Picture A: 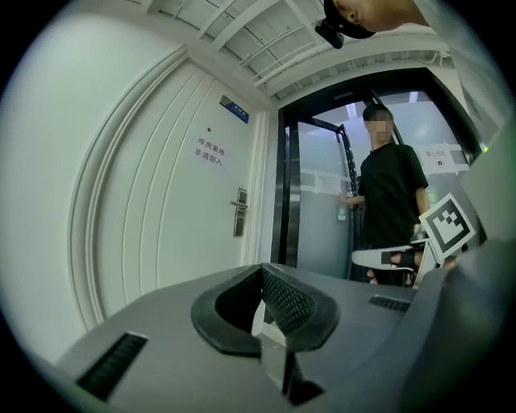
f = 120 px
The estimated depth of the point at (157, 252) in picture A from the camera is 444 millimeters.
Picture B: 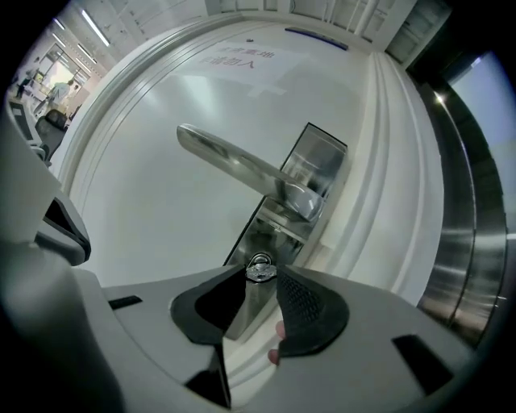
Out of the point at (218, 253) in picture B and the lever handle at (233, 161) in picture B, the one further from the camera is the point at (218, 253) in picture B.
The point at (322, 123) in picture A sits 1232 millimeters from the camera.
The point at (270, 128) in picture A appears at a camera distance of 1130 millimeters.
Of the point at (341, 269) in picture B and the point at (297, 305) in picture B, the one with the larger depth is the point at (341, 269) in picture B.
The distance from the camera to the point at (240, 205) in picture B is 145 millimeters.
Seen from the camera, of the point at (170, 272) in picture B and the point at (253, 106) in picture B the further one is the point at (253, 106) in picture B.
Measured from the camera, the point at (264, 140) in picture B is 154 millimeters away.
